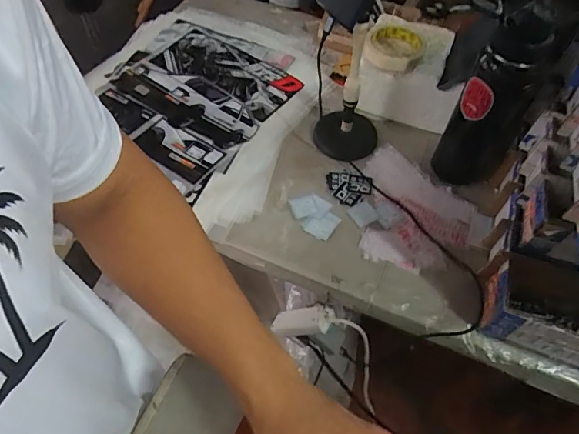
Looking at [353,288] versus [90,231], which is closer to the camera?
[90,231]

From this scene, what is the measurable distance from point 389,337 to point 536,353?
29.15 inches

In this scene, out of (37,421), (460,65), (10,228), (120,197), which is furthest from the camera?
(460,65)

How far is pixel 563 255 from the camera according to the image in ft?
1.724

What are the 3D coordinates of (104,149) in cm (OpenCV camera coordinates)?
(-12.7, -4.6, 30.2)

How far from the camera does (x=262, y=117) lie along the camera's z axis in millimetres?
780

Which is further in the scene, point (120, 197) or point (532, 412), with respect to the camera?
point (532, 412)

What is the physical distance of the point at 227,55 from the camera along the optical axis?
2.886 ft

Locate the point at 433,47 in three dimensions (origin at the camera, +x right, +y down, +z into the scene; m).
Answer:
(0.234, -0.276, 0.714)

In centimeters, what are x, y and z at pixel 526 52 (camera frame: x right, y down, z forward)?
(28.6, -19.9, 53.2)

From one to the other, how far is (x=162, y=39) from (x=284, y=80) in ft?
0.905

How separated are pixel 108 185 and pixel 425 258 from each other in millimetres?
469

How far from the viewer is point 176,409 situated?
393 millimetres

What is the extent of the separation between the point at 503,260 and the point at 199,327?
1.344ft

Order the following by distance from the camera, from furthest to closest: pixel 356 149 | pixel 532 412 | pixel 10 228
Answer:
1. pixel 532 412
2. pixel 356 149
3. pixel 10 228

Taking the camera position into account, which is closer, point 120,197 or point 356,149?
point 120,197

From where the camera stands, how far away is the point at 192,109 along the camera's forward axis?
0.786 m

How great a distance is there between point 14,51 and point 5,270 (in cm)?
9.6

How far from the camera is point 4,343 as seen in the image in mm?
178

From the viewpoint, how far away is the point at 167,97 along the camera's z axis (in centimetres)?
80.1

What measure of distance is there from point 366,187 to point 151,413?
1.504ft

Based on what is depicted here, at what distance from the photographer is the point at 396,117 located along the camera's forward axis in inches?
31.11

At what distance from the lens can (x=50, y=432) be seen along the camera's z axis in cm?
22.1
